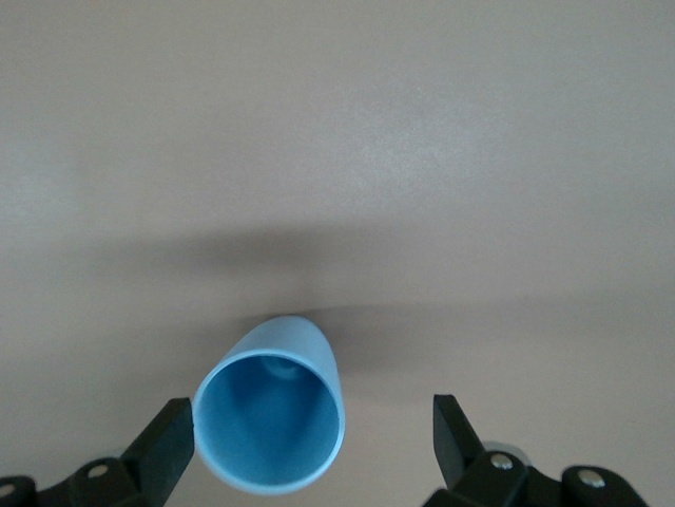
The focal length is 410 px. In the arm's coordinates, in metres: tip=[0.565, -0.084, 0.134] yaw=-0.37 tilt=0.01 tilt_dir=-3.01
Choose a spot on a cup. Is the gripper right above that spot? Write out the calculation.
Cup: pixel (268, 411)
Where the gripper would land: (318, 363)
Gap right in the image ≈ -0.037 m
Gap up in the image ≈ -0.055 m
Image right, in the arm's axes = (cos(yaw), sin(yaw)) = (cos(-0.37), sin(-0.37)) = (0.932, -0.362)
Image up, in the arm's axes = (-sin(yaw), cos(yaw)) = (0.362, 0.932)
Move = gap right × image right + gap up × image up = -0.037 × (0.932, -0.362) + (-0.055) × (0.362, 0.932) = (-0.054, -0.038) m
Goal = tip + move = (0.565, -0.084) + (-0.054, -0.038) = (0.511, -0.122) m
Distance to move = √((-0.054)² + (-0.038)²) = 0.066 m
Lined up (within 0.02 m)? 0.066 ≥ 0.02, so no
